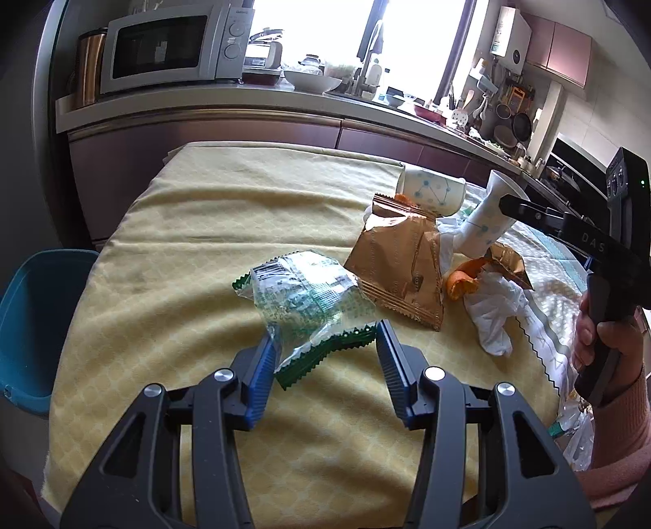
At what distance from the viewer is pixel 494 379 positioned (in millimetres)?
144

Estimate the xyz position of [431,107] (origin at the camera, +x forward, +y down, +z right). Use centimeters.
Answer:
(130.6, -101.9, 67.6)

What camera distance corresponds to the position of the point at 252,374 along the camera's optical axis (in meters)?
0.076

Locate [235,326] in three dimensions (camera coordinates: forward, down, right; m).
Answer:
(0.131, 0.035, -0.052)

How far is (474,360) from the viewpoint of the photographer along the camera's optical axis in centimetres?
15.4

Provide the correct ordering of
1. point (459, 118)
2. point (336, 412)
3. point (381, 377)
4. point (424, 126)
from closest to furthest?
point (336, 412), point (381, 377), point (424, 126), point (459, 118)

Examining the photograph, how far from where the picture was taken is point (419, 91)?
1292 millimetres

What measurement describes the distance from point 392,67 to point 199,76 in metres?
1.176

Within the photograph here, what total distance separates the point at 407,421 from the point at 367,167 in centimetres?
38.7

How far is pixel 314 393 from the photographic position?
0.384ft

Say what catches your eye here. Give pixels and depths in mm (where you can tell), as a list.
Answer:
- clear plastic bag (577, 431)
- yellow tablecloth (203, 228): 188 mm
- brown wrapper (398, 260): 181 mm

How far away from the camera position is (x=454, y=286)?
0.628 feet

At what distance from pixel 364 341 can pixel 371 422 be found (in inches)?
1.89

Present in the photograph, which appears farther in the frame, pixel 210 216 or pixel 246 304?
pixel 210 216

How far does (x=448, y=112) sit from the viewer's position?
4.218 ft

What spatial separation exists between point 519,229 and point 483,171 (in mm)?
793

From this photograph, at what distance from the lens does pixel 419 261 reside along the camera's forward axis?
186mm
